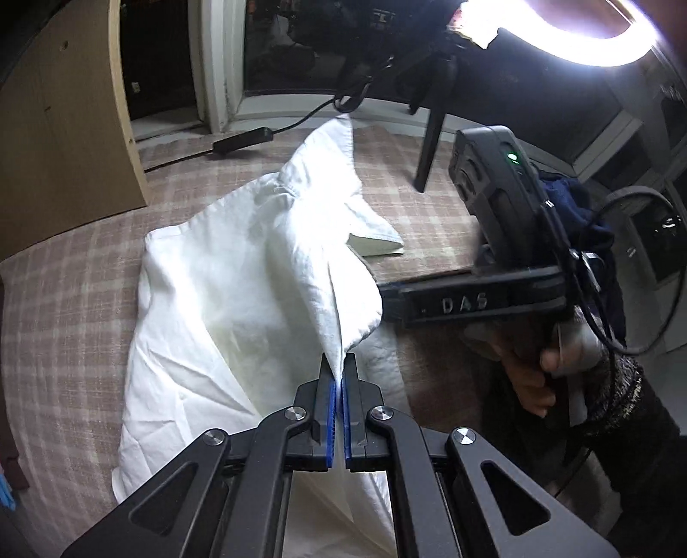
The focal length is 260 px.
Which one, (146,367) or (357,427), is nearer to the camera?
(357,427)

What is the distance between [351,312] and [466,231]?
0.236 meters

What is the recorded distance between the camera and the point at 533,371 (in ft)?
0.440

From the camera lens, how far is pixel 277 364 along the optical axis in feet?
0.532

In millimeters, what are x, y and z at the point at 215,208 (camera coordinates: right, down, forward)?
(-105, -68, 198)

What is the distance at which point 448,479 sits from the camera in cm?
5.9

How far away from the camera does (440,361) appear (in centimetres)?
22.4

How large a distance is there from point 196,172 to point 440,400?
0.349 metres

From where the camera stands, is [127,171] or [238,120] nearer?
[127,171]

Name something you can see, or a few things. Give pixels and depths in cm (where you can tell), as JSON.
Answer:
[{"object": "dark tripod leg", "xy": [429, 146], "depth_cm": 24.1}, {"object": "black power adapter", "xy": [243, 139], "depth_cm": 25.5}, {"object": "wooden panel", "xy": [55, 150]}, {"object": "pink plaid cover", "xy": [65, 322]}, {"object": "white shirt", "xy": [223, 278], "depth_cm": 18.0}, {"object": "lit ring light", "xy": [601, 43]}]

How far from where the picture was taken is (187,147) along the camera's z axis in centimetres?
25.9

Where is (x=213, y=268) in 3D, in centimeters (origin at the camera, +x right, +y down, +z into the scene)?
(-9.6, -1.6, 18.3)

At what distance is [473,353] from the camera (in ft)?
0.764

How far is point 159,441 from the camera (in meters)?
0.125

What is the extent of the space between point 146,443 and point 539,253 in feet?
0.891

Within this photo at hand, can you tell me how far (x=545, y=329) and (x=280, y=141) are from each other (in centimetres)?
33.3

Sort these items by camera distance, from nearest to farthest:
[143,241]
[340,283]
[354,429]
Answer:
[354,429], [340,283], [143,241]

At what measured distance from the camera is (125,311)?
0.602 ft
